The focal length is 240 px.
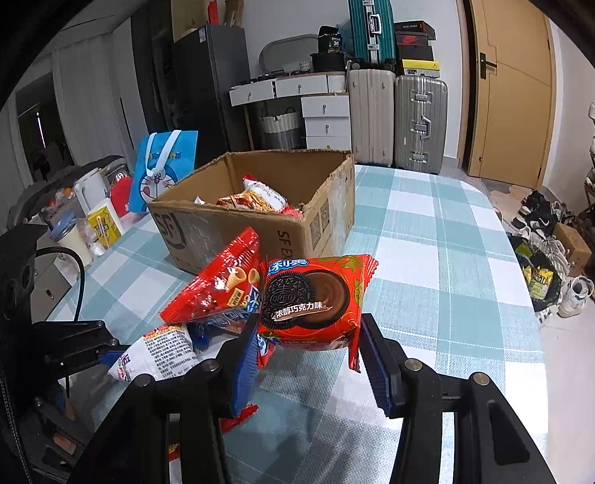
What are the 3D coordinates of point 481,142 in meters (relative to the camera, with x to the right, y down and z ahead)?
(1.533, -0.896, 1.455)

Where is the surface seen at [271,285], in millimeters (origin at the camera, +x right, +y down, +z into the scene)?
(-14, 23, 123)

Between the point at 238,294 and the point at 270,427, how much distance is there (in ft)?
0.360

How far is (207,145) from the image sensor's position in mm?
2256

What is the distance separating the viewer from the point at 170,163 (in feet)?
2.062

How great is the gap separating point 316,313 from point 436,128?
1.768 metres

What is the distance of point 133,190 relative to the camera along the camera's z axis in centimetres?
65.5

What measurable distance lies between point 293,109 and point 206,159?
1.103 m

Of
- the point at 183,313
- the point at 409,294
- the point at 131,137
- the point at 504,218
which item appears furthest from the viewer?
the point at 131,137

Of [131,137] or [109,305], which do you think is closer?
[109,305]

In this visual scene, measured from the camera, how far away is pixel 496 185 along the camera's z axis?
4.937 feet

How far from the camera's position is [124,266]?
35.1 cm

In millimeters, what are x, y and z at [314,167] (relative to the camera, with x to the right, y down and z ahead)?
(22, -100, 307)

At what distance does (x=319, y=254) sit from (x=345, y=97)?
68.60 inches

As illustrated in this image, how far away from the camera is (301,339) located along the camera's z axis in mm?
103

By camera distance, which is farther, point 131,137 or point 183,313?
point 131,137

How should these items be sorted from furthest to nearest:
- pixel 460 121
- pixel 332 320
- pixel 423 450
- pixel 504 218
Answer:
pixel 460 121 → pixel 504 218 → pixel 332 320 → pixel 423 450

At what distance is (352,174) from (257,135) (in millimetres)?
2239

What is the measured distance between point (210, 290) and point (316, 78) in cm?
191.3

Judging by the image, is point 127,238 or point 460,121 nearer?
point 127,238

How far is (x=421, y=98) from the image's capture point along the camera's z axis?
1.258 m

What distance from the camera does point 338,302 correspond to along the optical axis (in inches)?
4.30

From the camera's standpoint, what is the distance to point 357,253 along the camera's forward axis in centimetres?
29.6
